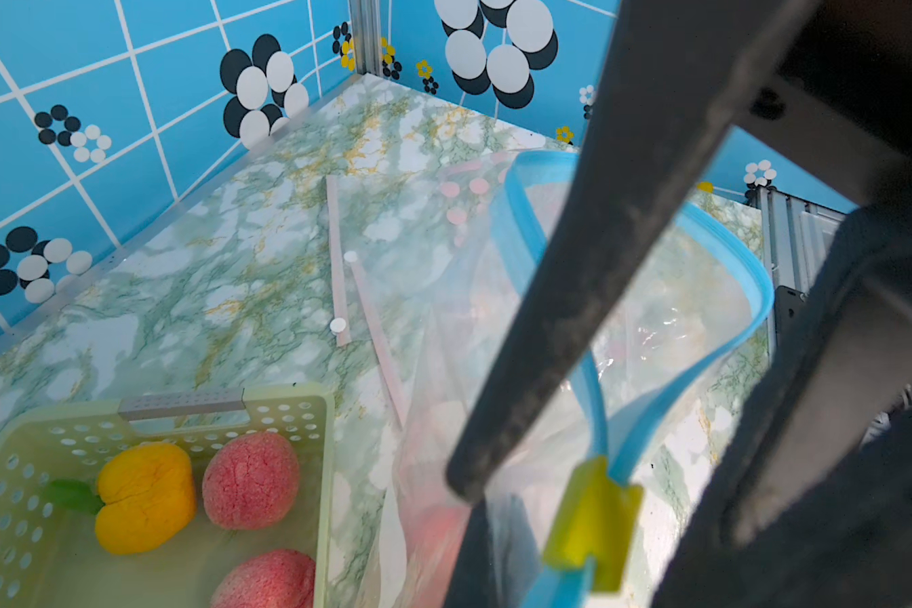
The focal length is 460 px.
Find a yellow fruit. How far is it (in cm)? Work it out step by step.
Position in the image: (143, 495)
Edges: (112, 461), (150, 549)
Size in pixels = √((150 - 112)² + (549 - 461)²) = 96 px
Actual size ≈ 6.4 cm
Distance from the camera = focal length × actual size / size in pixels = 460 × 6.4 / 96 = 30.7 cm
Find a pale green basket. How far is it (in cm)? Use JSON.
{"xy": [28, 442], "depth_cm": 31.6}
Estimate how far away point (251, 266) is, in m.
0.53
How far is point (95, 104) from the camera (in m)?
0.47
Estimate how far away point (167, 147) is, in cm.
56.5
